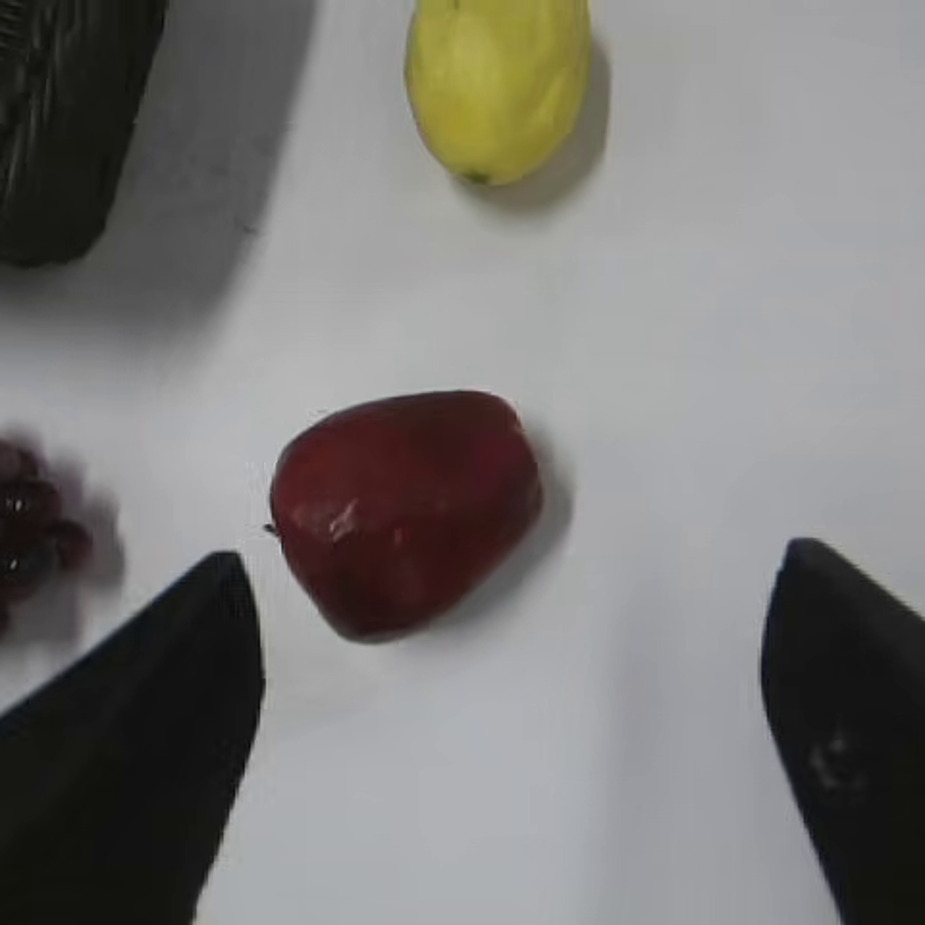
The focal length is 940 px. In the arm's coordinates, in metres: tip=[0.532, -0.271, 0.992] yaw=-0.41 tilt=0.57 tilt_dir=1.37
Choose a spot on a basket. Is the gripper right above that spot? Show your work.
Basket: at (14, 135)
Where the gripper would land: (583, 575)
Offset right in the image ≈ -0.159 m
Offset up in the image ≈ 0.129 m
Image right, in the arm's axes = (cos(yaw), sin(yaw)) = (cos(-0.41), sin(-0.41)) = (0.917, -0.399)
Image up, in the arm's axes = (-sin(yaw), cos(yaw)) = (0.399, 0.917)
Move = offset right × image right + offset up × image up = -0.159 × (0.917, -0.399) + 0.129 × (0.399, 0.917) = (-0.094, 0.182) m
Target = tip + move = (0.532, -0.271) + (-0.094, 0.182) = (0.438, -0.089) m
Length of the move = √((-0.094)² + 0.182²) = 0.205 m
Lined up (within 0.02 m)? 0.205 ≥ 0.02, so no
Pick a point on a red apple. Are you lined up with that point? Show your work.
Red apple: at (403, 509)
Where the gripper would land: (583, 575)
Offset right in the image ≈ -0.045 m
Offset up in the image ≈ 0.021 m
Image right, in the arm's axes = (cos(yaw), sin(yaw)) = (cos(-0.41), sin(-0.41)) = (0.917, -0.399)
Image up, in the arm's axes = (-sin(yaw), cos(yaw)) = (0.399, 0.917)
Move = offset right × image right + offset up × image up = -0.045 × (0.917, -0.399) + 0.021 × (0.399, 0.917) = (-0.033, 0.037) m
Target = tip + move = (0.532, -0.271) + (-0.033, 0.037) = (0.499, -0.234) m
Length of the move = √((-0.033)² + 0.037²) = 0.050 m
Lined up (within 0.02 m)? 0.050 ≥ 0.02, so no
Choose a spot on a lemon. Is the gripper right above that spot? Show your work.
Lemon: at (498, 79)
Where the gripper would land: (583, 575)
Offset right in the image ≈ -0.021 m
Offset up in the image ≈ 0.153 m
Image right, in the arm's axes = (cos(yaw), sin(yaw)) = (cos(-0.41), sin(-0.41)) = (0.917, -0.399)
Image up, in the arm's axes = (-sin(yaw), cos(yaw)) = (0.399, 0.917)
Move = offset right × image right + offset up × image up = -0.021 × (0.917, -0.399) + 0.153 × (0.399, 0.917) = (0.042, 0.149) m
Target = tip + move = (0.532, -0.271) + (0.042, 0.149) = (0.574, -0.122) m
Length of the move = √(0.042² + 0.149²) = 0.155 m
Lined up (within 0.02 m)? 0.155 ≥ 0.02, so no
